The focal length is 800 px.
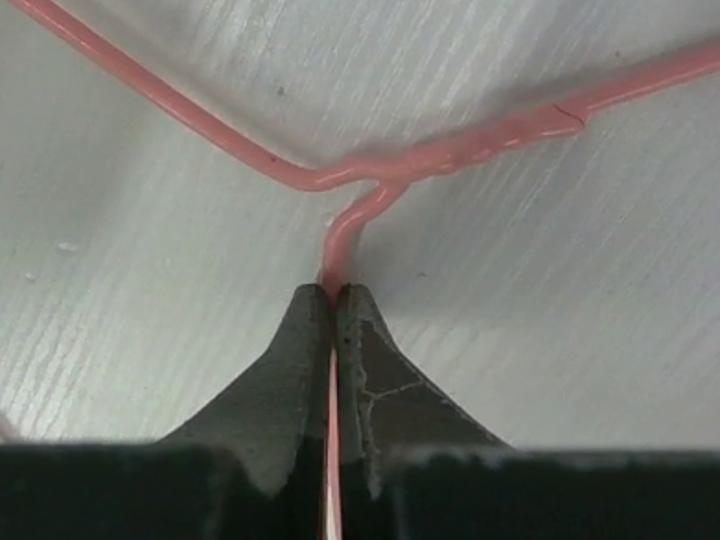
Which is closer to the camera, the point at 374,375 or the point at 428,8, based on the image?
the point at 374,375

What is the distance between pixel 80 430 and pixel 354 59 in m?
0.11

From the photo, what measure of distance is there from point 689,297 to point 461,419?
0.249 ft

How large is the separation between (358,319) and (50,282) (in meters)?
0.07

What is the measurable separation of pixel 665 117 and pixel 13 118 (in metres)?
0.12

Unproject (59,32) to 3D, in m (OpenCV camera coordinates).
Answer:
(-0.054, -0.042, 0.138)

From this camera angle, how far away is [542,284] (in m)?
0.15

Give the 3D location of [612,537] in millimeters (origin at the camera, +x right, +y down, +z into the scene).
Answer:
(10, 11, 34)

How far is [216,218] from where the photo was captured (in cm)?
15.0

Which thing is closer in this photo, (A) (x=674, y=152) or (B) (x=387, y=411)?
(B) (x=387, y=411)

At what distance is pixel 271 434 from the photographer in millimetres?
81

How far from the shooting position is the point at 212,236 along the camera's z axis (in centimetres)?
15.2

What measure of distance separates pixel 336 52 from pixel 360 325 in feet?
0.15

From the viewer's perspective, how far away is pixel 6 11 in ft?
0.45

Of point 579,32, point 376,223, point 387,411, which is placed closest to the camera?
point 387,411

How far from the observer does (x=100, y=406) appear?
176 mm

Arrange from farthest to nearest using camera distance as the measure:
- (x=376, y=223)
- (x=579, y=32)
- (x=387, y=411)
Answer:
(x=376, y=223) > (x=579, y=32) > (x=387, y=411)

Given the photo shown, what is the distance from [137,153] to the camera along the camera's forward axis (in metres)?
0.15

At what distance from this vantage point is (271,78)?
0.447ft

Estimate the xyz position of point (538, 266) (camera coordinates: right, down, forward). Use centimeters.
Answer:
(3.2, -0.1, 14.5)

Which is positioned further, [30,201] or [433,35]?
[30,201]

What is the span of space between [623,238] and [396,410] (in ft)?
0.23

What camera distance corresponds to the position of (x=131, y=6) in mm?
134
